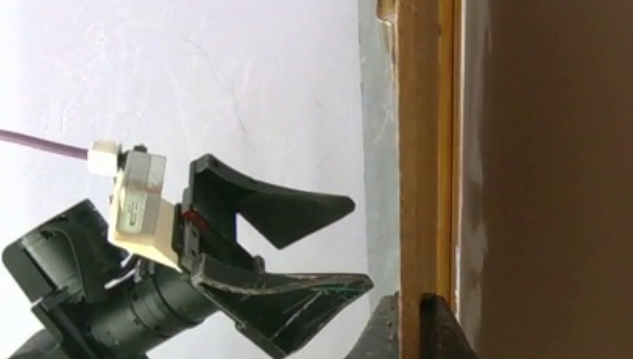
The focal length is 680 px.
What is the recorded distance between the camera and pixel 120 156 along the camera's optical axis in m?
0.455

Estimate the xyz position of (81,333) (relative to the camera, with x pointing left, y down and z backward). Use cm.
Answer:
(16.8, 11.3, -51.2)

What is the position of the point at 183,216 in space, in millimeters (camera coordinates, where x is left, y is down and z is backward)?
(90, 26, -486)

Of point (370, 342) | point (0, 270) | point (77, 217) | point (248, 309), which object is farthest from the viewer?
point (0, 270)

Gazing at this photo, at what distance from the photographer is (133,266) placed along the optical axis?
1.694ft

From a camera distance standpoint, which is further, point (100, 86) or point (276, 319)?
point (100, 86)

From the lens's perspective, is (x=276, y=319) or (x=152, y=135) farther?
(x=152, y=135)

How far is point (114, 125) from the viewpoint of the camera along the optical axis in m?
0.876

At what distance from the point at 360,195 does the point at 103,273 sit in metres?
0.447

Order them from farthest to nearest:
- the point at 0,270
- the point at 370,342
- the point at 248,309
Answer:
the point at 0,270, the point at 248,309, the point at 370,342

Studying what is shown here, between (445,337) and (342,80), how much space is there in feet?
2.626

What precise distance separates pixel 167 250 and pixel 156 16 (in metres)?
0.496

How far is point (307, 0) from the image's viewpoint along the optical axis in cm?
89.3

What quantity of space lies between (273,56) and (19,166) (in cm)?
33.1

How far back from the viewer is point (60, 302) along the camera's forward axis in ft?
1.661

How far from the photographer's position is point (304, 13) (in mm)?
893

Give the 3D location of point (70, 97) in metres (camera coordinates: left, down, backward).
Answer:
(0.289, -0.096, -0.873)

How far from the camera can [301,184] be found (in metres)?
0.890

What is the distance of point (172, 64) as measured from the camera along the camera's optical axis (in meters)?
0.882

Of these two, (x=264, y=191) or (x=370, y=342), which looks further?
(x=264, y=191)

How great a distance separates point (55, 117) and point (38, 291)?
0.415m

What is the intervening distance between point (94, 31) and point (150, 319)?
48.8 cm

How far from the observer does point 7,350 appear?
861mm
